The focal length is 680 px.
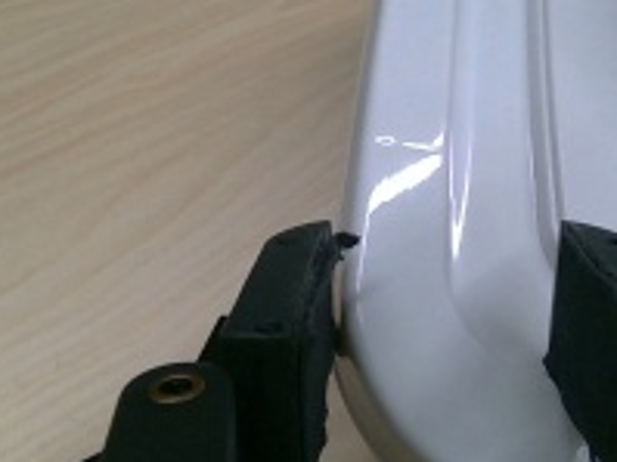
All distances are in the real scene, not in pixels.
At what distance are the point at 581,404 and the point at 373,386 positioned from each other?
0.03m

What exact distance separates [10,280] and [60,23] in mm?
139

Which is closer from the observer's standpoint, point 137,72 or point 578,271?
point 578,271

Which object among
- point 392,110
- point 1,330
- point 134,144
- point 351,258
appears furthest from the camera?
point 134,144

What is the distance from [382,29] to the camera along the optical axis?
0.16 meters

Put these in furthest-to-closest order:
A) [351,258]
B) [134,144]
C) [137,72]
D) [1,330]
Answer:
1. [137,72]
2. [134,144]
3. [1,330]
4. [351,258]

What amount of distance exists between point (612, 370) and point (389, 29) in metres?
0.11

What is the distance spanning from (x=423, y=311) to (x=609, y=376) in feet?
0.12

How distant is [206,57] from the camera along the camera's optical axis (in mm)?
325

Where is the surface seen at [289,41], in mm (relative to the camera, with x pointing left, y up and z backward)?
(8, 92, -333)

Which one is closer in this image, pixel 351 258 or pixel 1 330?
pixel 351 258

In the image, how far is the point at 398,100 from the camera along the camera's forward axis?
0.491ft

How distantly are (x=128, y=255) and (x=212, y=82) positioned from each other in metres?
0.10

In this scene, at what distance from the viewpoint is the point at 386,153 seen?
138 millimetres

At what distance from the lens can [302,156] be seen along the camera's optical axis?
11.53 inches

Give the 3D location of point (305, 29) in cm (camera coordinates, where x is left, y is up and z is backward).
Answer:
(0.0, 10.0, -33.8)

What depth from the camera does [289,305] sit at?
0.265 feet

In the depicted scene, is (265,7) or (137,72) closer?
(137,72)

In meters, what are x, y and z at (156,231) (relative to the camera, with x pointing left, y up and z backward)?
(0.058, 0.000, -0.271)

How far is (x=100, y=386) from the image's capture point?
0.24m

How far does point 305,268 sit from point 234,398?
0.03 meters

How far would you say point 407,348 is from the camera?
0.341ft

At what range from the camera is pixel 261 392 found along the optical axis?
0.08m
